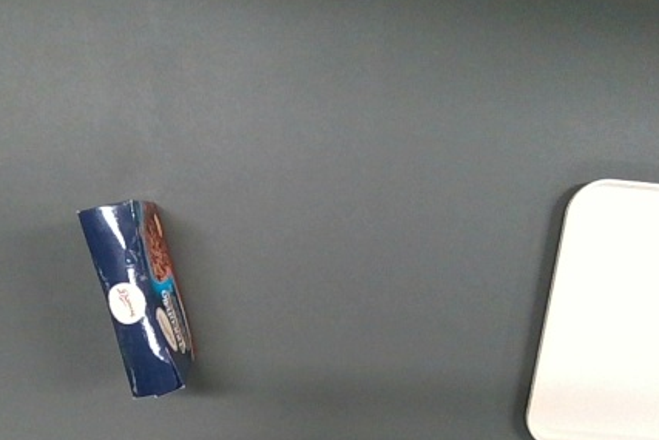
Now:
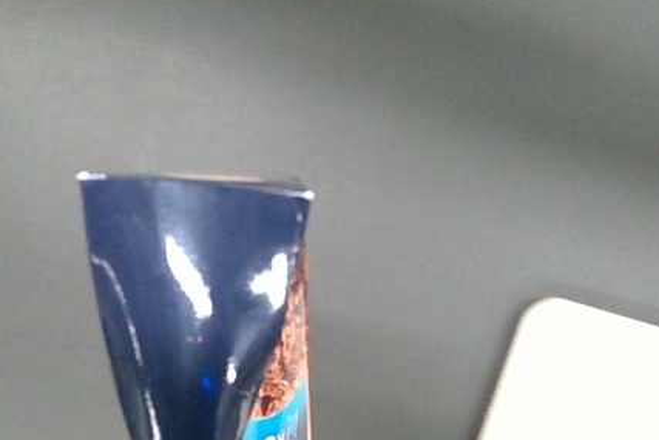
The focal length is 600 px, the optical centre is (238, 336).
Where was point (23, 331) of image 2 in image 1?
[358, 320]
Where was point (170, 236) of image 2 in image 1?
out of view
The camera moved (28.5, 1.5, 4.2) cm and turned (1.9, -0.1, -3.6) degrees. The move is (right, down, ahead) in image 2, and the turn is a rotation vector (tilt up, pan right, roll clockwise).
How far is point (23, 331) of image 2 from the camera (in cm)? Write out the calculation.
In image 1: (358, 320)
Lens distortion: small
With the camera's turn undone = (358, 320) rotated by (-1.9, 0.1, 3.6) degrees = (359, 347)
Shift in x = 359 - 23 = 336 px
Pixels from centre = 359 - 238 = 121 px
Depth = (focal length * move right - pixels from centre * move ahead) / shift = (600 * 28.5 - 121 * 4.2) / 336 = (17100 - 508.2) / 336 = 16591.8 / 336 = 49.4 cm
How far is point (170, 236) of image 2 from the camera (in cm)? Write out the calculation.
In image 1: out of view, so can't triangulate
Depth ≈ 10.9 cm
